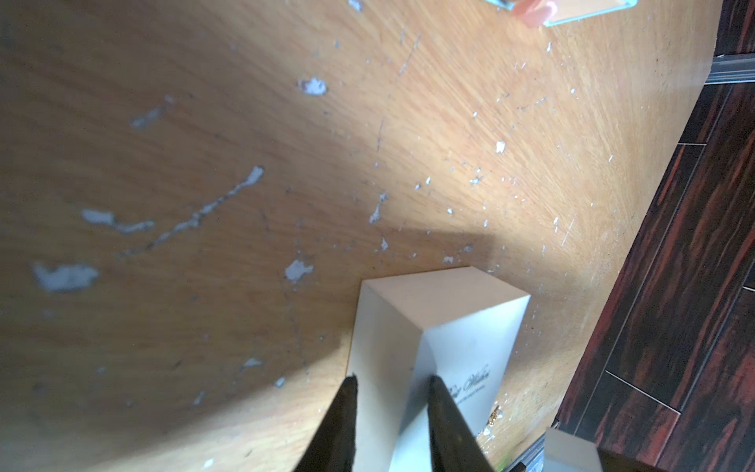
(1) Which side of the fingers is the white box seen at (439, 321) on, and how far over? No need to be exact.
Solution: It comes to 2 centimetres right.
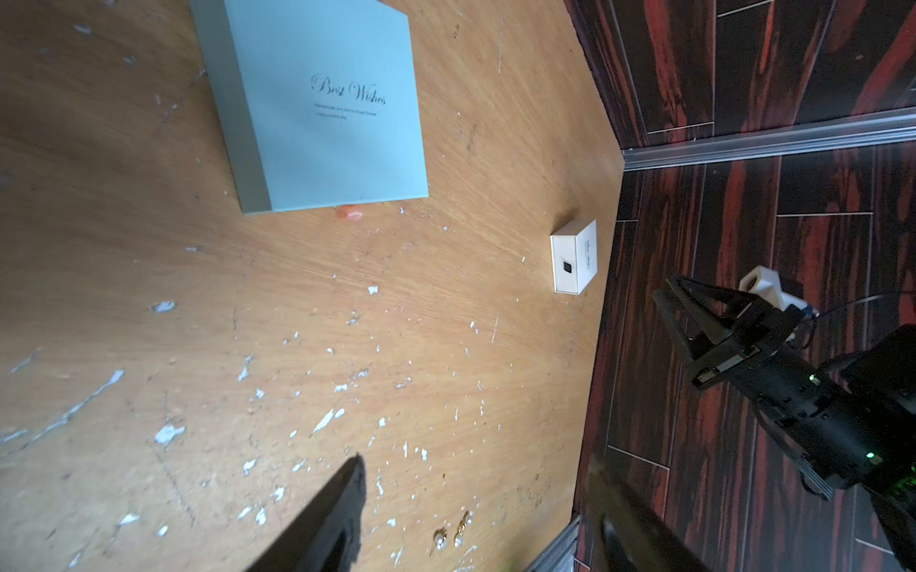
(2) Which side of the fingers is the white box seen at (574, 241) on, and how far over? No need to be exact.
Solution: It comes to 15 centimetres right.
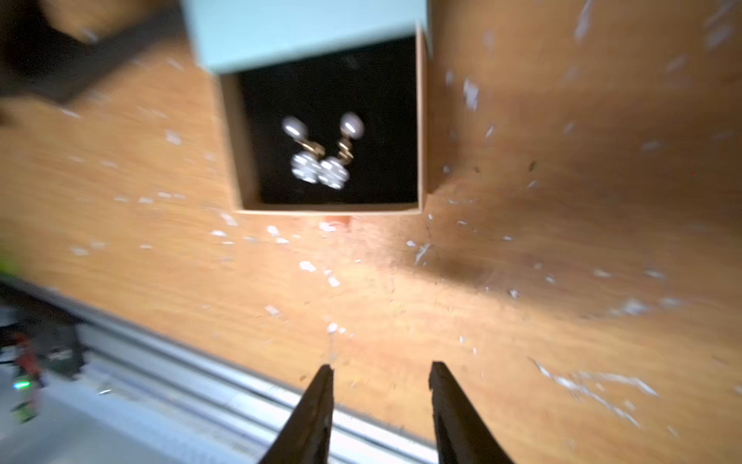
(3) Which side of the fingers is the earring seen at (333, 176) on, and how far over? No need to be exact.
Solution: It comes to 2 centimetres left.
